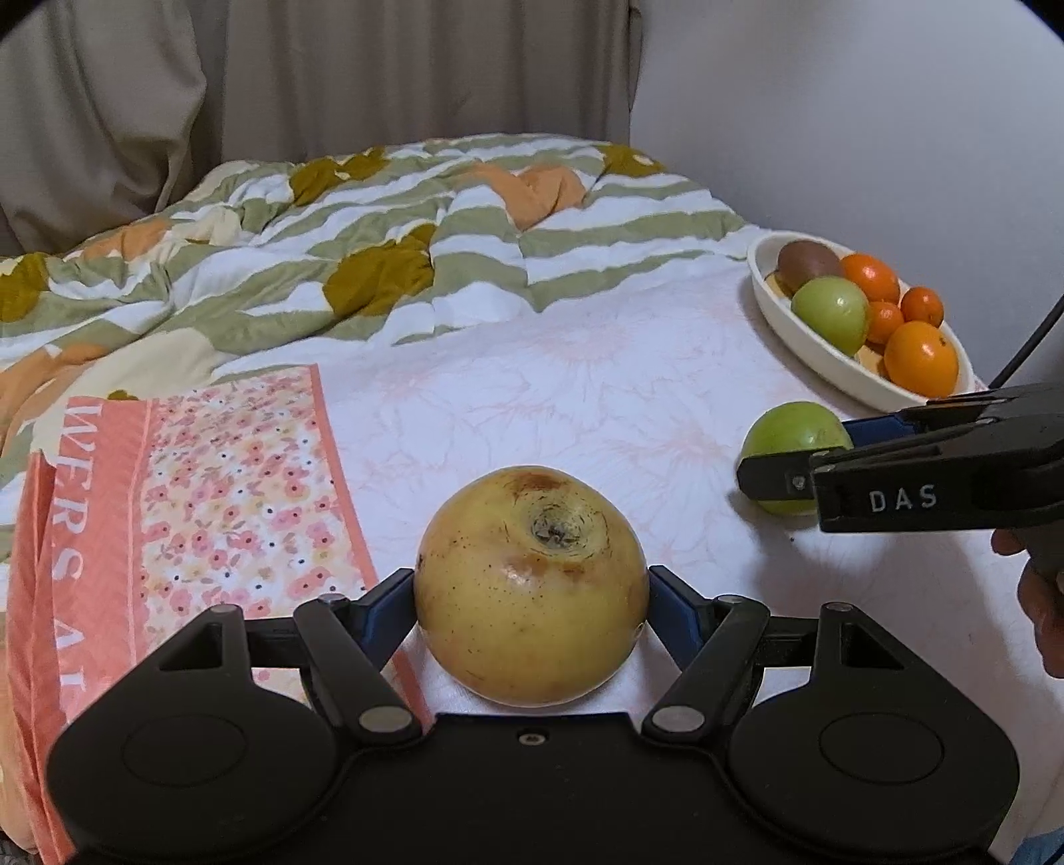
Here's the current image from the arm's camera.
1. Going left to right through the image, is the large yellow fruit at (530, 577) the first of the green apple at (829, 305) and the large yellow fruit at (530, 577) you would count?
Yes.
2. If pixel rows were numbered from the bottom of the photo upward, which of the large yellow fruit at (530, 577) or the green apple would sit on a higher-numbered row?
The green apple.
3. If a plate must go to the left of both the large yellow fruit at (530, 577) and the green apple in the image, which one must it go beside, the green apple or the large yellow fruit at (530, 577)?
The large yellow fruit.
